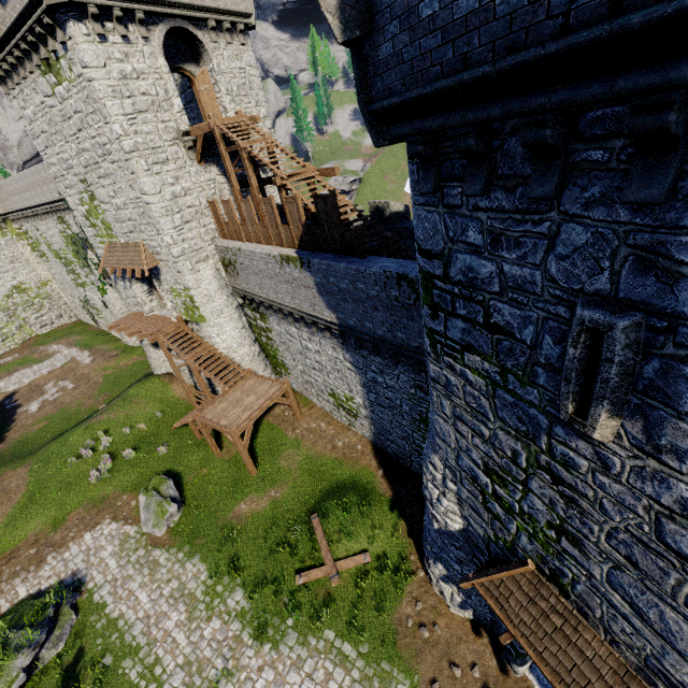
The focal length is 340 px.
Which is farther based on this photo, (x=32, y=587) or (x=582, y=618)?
(x=32, y=587)

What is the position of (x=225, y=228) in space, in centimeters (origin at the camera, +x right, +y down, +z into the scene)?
(-657, -639, 1902)

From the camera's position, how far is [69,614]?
13758mm

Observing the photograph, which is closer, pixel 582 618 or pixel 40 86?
pixel 582 618

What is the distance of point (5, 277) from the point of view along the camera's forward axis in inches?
1500

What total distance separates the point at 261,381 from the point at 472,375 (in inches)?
587

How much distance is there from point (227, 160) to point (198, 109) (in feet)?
29.6

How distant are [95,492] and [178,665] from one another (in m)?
11.4

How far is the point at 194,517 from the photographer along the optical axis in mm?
16688

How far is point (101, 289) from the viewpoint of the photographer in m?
32.0

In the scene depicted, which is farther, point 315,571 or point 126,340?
point 126,340

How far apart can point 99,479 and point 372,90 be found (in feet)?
76.4

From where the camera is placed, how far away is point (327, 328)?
50.2ft

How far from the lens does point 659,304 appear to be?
3.39 meters

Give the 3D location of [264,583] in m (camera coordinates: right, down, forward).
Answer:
(-3.11, 9.40, 13.52)

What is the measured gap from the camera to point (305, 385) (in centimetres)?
2095

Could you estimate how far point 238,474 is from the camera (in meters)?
18.2

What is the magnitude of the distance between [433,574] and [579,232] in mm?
12390

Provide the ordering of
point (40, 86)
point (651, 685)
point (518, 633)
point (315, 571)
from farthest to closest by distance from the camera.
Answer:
1. point (40, 86)
2. point (315, 571)
3. point (518, 633)
4. point (651, 685)

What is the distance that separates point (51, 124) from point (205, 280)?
1094cm

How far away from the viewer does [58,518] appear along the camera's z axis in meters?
18.3

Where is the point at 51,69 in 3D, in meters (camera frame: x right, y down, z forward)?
(-13.20, -12.38, 15.50)

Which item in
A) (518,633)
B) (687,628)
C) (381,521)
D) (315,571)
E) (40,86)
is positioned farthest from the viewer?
(40,86)
